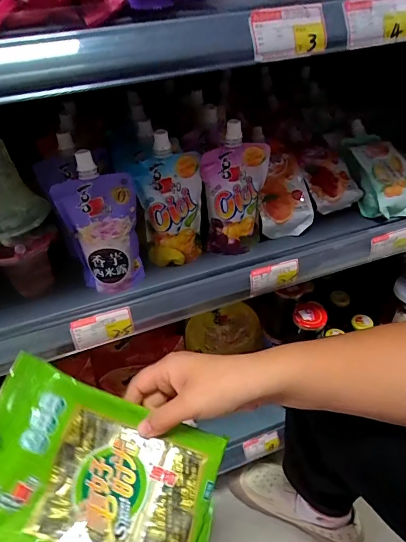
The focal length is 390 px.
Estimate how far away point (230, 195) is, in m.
0.483
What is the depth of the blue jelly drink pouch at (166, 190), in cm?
47.8
